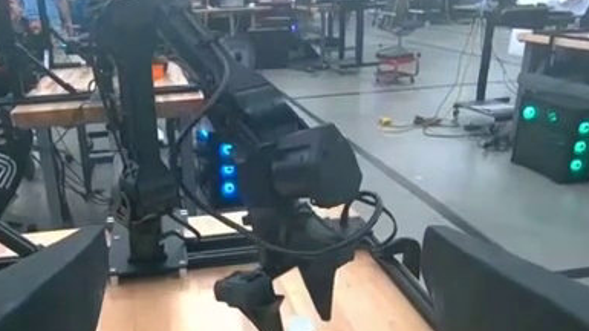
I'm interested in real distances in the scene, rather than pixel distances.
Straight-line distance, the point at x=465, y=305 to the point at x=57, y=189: 7.1ft.
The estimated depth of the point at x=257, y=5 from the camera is 16.1ft.
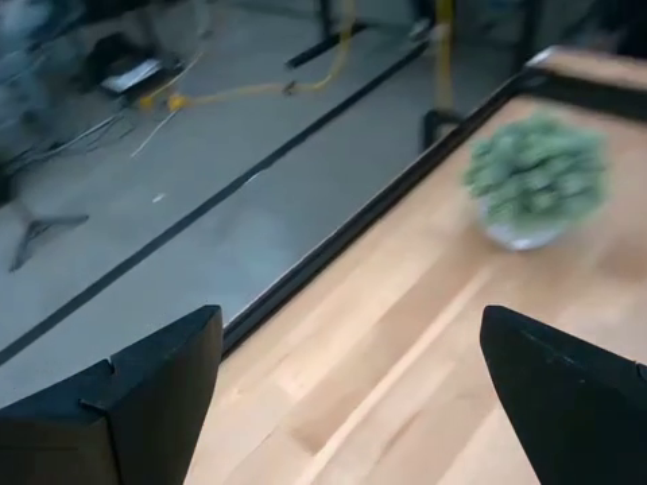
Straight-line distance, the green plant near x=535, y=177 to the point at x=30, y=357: 5.8ft.
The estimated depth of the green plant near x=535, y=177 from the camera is 1.5ft.
